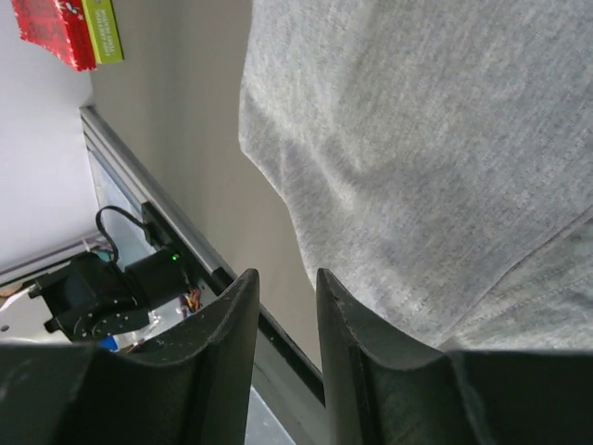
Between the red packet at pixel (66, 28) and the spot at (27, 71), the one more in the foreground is the red packet at pixel (66, 28).
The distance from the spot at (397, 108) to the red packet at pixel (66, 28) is 33.6 cm.
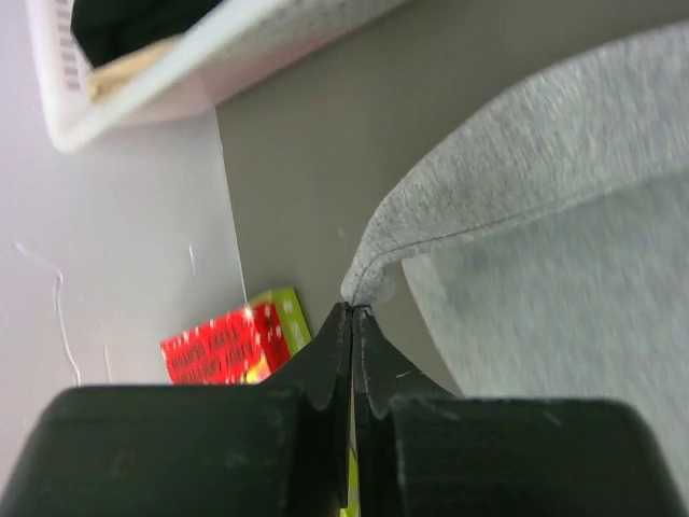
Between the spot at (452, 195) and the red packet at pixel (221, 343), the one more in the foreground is the spot at (452, 195).
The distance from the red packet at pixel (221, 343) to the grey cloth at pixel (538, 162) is 22.2 cm.
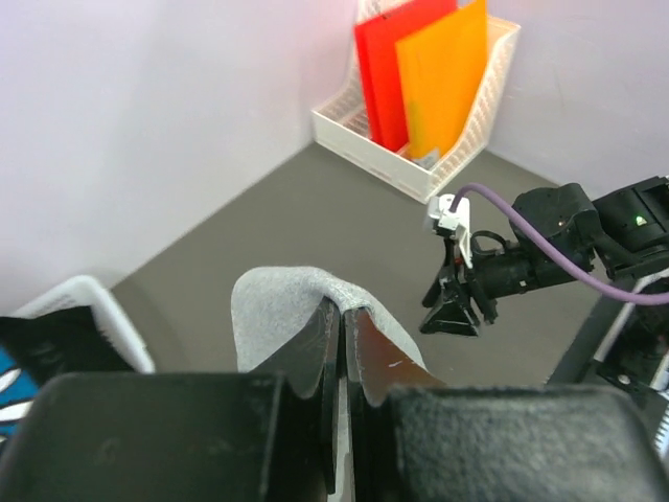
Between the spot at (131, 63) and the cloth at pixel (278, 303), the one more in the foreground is the cloth at pixel (278, 303).
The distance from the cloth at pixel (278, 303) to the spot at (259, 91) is 73.9 cm.
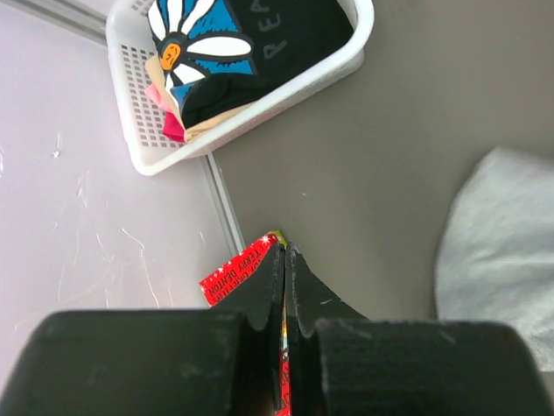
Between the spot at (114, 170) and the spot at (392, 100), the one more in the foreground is the spot at (392, 100).
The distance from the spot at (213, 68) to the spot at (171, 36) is 8.8 cm.
